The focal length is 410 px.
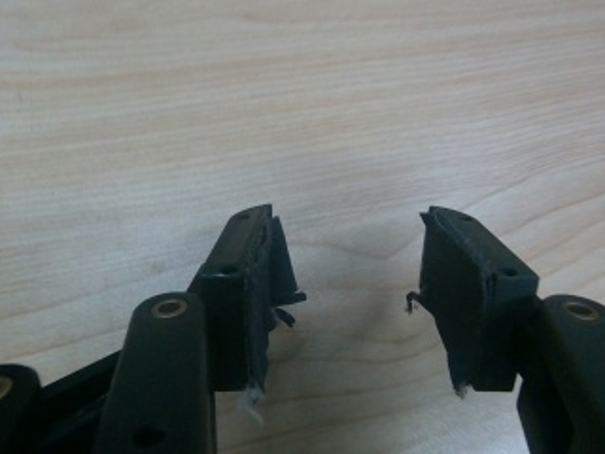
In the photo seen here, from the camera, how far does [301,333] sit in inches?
4.56

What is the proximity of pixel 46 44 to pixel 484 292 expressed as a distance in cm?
17.3

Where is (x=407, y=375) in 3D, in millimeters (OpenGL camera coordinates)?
(29, -41, -112)

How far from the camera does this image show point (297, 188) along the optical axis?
0.442 ft

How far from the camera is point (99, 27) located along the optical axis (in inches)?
6.34

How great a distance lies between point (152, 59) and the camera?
15.5 cm

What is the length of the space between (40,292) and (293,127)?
0.09 metres

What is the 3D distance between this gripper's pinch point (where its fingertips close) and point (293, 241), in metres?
0.02

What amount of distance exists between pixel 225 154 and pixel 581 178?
0.409 feet

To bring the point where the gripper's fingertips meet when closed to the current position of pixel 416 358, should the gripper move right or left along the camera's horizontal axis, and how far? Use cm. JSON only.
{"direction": "right", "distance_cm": 1.9}

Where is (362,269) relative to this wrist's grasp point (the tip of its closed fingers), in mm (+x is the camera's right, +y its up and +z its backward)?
(6, -11, -13)

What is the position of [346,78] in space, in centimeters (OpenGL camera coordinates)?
(1.7, 5.6, -15.6)

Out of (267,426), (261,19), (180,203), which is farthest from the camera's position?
(261,19)

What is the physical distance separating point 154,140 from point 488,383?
0.398 ft

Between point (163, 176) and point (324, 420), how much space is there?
8.8cm

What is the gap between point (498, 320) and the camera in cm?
7.4

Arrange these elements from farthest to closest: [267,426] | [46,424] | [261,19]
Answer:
[261,19], [267,426], [46,424]

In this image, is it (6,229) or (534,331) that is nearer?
(534,331)

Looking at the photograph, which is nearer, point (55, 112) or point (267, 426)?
point (267, 426)

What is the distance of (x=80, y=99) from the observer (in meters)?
0.15

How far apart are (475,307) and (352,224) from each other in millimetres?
59

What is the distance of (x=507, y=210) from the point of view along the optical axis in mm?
135

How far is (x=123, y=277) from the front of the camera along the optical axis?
12.0 cm

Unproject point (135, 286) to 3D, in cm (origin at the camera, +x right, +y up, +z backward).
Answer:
(-4.8, -1.7, -11.9)

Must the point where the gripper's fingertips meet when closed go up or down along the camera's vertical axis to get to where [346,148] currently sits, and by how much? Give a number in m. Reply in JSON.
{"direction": "up", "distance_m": 0.029}

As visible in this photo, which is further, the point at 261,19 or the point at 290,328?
the point at 261,19

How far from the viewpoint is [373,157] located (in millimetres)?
141
